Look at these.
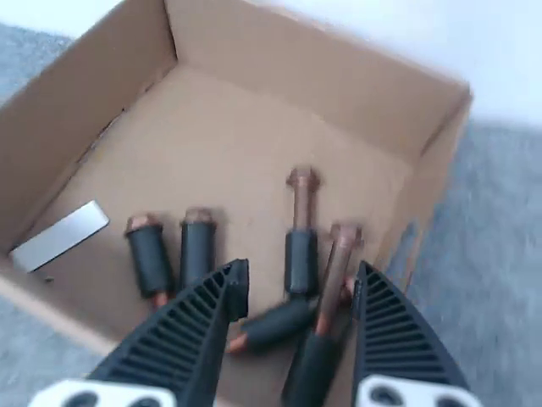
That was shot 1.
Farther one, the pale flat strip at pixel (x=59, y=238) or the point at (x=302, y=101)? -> The point at (x=302, y=101).
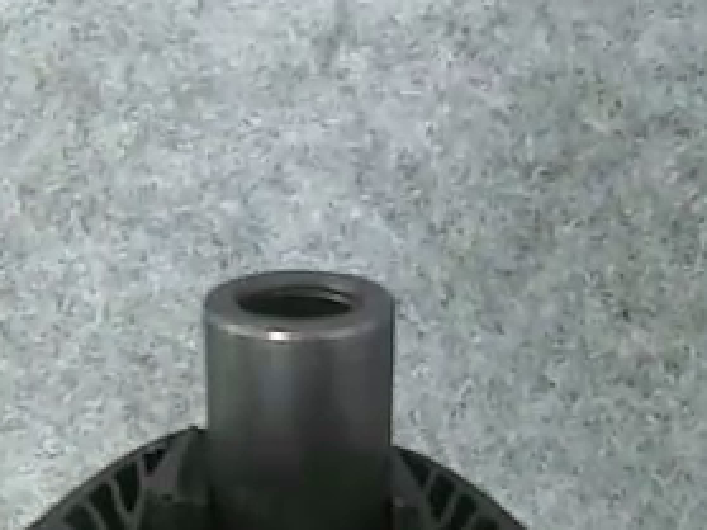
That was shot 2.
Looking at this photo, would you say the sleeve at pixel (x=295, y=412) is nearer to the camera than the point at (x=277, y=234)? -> Yes.
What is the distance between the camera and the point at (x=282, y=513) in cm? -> 11.9 cm.
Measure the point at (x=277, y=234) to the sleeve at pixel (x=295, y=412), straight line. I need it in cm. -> 11.8 cm.
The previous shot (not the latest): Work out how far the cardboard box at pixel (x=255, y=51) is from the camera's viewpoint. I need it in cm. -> 23.3 cm.
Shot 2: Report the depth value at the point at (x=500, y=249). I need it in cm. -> 22.4 cm.
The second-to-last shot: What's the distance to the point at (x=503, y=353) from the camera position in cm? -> 20.4 cm.
